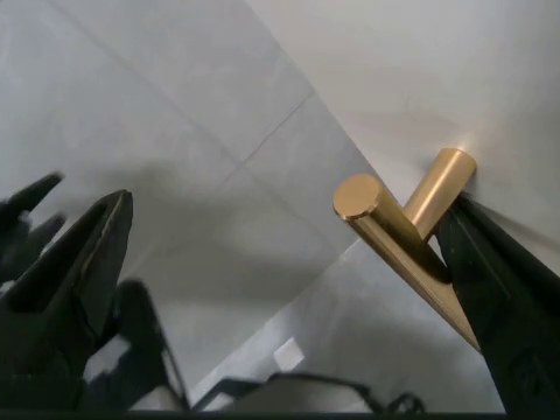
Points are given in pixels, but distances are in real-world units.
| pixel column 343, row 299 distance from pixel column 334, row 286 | 0.042 metres |
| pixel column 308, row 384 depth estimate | 0.735 metres |
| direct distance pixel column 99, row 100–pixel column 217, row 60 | 0.175 metres |
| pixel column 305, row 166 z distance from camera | 0.708 metres |
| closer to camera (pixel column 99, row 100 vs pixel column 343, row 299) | pixel column 99, row 100 |
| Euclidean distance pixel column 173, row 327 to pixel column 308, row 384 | 0.324 metres |
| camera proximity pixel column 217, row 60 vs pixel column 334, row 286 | pixel column 217, row 60 |
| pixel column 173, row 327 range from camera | 0.851 metres |
